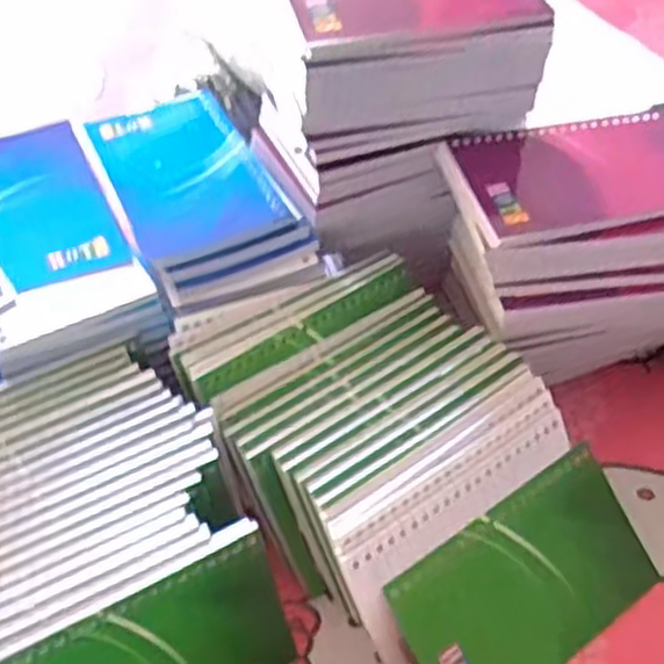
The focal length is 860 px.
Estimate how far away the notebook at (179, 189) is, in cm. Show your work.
Edge pixels: (161, 104), (226, 247)
Real span ≈ 8.8 cm
Span in pixels = √((226 - 161)² + (247 - 104)²) = 157 px
Distance = focal length · real span / span in pixels = 860 · 8.8 / 157 = 48.2 cm
